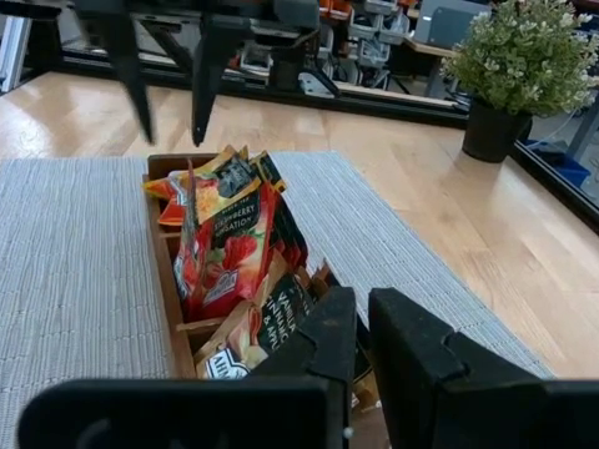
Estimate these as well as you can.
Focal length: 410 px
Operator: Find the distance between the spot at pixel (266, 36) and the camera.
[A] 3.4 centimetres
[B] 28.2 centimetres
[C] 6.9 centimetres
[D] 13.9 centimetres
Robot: B
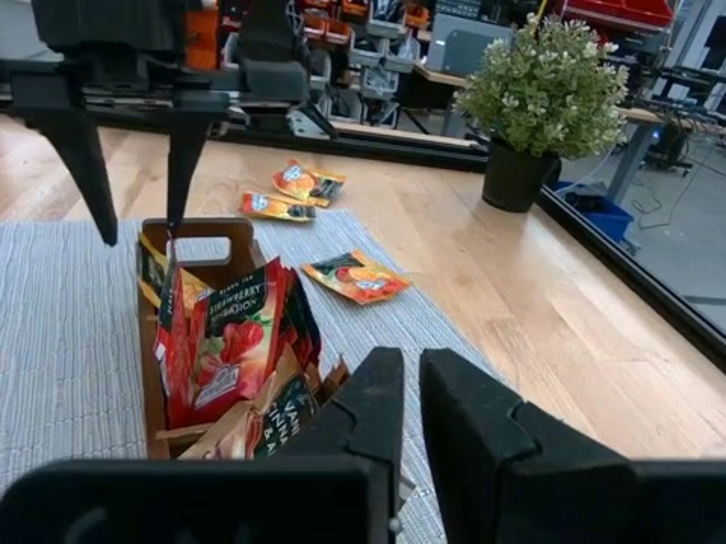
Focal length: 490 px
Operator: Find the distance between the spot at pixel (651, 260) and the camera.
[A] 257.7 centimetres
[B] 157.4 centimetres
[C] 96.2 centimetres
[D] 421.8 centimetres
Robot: A
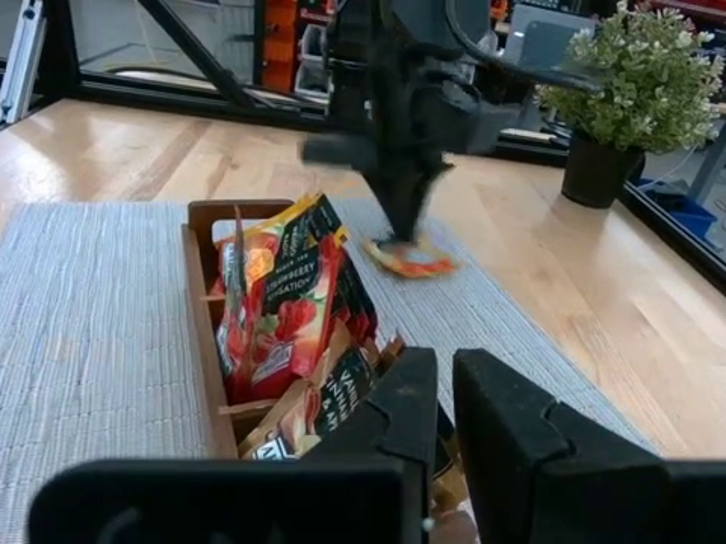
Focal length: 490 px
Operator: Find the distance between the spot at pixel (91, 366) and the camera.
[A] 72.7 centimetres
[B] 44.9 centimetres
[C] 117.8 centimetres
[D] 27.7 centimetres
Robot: D
